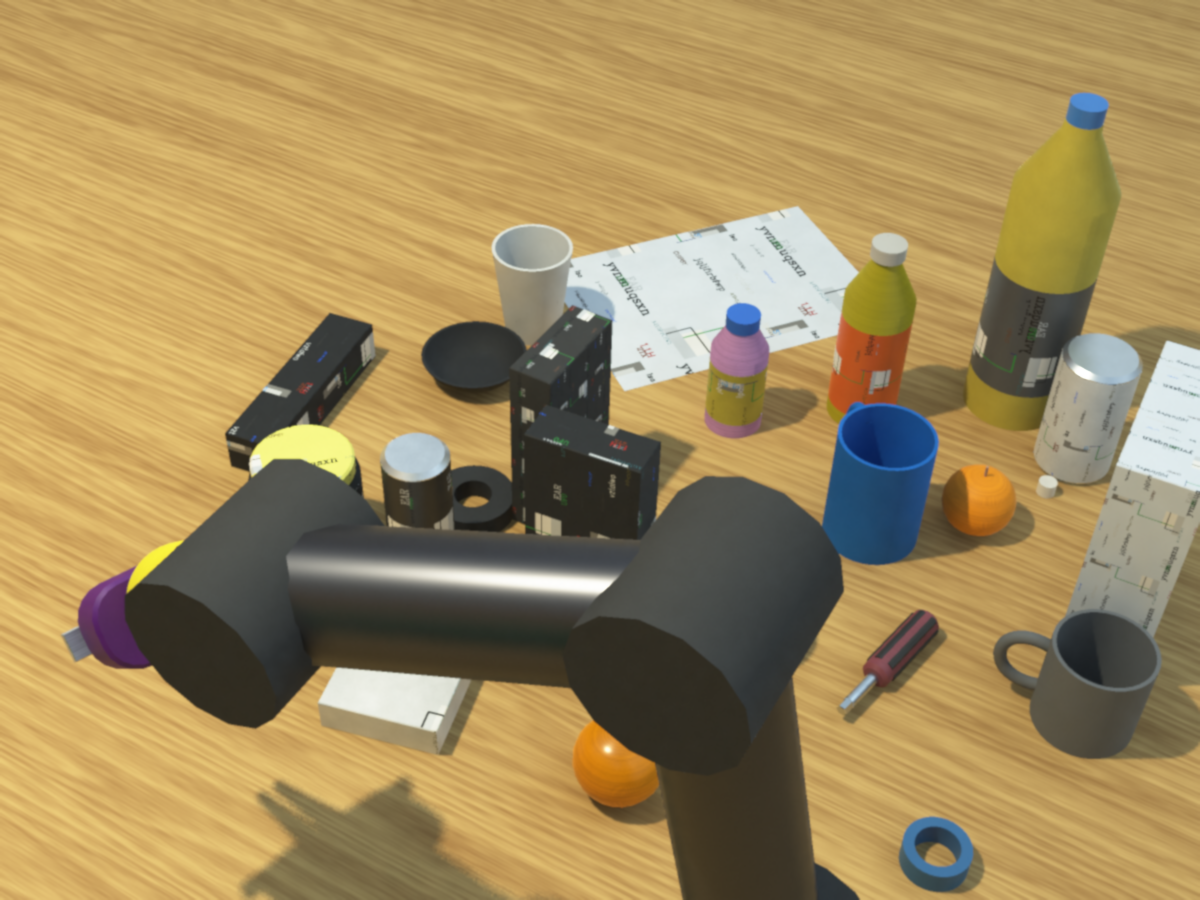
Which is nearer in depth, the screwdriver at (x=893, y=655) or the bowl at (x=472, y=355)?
The screwdriver.
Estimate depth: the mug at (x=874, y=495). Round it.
Approximately 123 cm.
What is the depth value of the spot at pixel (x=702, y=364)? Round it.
Approximately 147 cm.
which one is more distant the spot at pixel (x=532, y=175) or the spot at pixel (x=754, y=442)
The spot at pixel (x=532, y=175).
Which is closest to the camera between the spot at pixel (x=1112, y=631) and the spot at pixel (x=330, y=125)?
The spot at pixel (x=1112, y=631).
